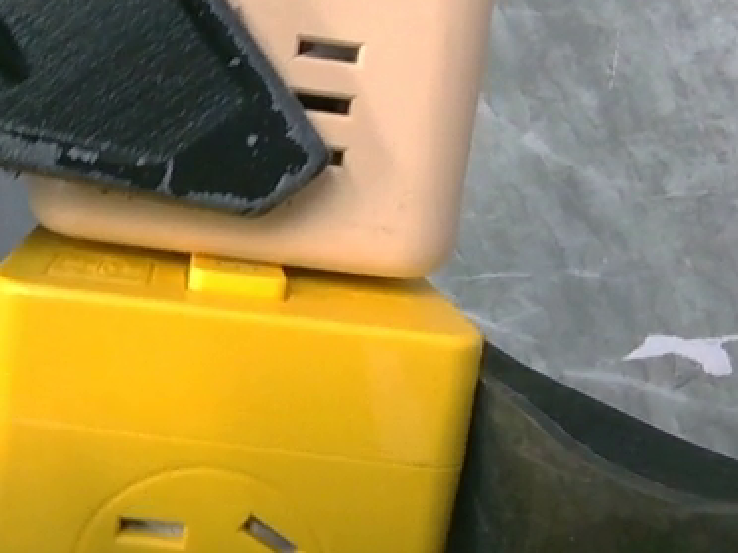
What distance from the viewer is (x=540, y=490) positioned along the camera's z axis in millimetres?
88

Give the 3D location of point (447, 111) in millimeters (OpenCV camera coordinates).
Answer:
(9, -19, 101)

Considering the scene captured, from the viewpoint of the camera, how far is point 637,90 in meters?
0.33

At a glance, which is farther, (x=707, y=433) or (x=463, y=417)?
(x=707, y=433)

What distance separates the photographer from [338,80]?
3.84 inches

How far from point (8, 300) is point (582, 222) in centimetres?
27.4

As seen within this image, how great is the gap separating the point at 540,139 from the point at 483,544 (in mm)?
254

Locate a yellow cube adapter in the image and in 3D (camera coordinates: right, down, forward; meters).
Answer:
[219, 486], at (-0.017, 0.023, 0.096)

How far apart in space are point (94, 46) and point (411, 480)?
0.06m

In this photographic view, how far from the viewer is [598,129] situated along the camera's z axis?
1.090 ft

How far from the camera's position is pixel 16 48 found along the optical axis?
85 mm

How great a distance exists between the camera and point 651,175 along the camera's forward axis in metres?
0.33

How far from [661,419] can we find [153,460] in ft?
0.87

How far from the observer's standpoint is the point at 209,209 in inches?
3.73

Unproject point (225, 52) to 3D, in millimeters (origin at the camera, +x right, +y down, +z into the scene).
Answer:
(-15, -24, 90)

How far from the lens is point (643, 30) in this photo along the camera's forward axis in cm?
32.6

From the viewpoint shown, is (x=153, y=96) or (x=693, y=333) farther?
(x=693, y=333)
